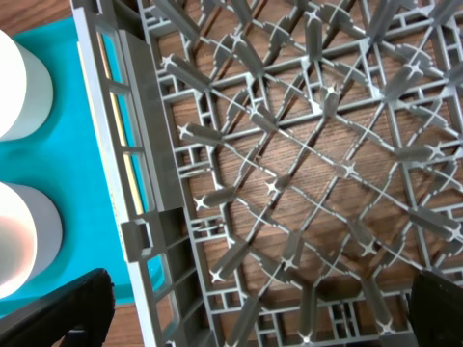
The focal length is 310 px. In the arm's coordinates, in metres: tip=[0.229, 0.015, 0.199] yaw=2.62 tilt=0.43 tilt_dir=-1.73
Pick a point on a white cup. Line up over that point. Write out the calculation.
White cup: pixel (3, 78)
Where the gripper would land: (296, 202)
Error right in the image ≈ -0.283 m
Error up in the image ≈ 0.117 m
Image right, in the arm's axes = (cos(yaw), sin(yaw)) = (cos(2.62), sin(2.62)) = (-0.867, 0.498)
Image up, in the arm's axes = (-sin(yaw), cos(yaw)) = (-0.498, -0.867)
Move = error right × image right + error up × image up = -0.283 × (-0.867, 0.498) + 0.117 × (-0.498, -0.867) = (0.187, -0.242) m
Goal = tip + move = (0.229, 0.015) + (0.187, -0.242) = (0.416, -0.227) m
Length of the move = √(0.187² + (-0.242)²) = 0.306 m
Lined up before moving (within 0.02 m)? 0.306 ≥ 0.02, so no
